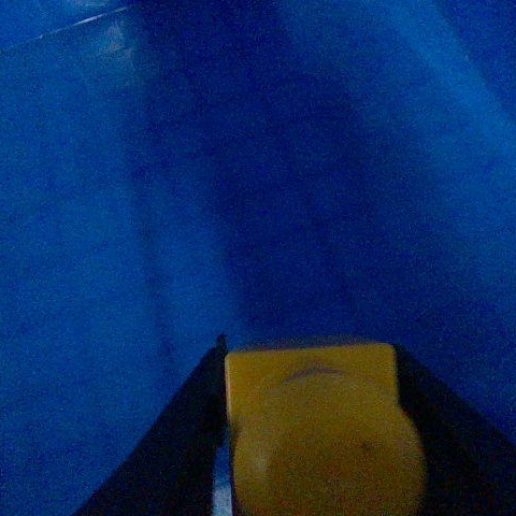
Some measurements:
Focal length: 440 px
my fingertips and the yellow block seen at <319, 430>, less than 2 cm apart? no
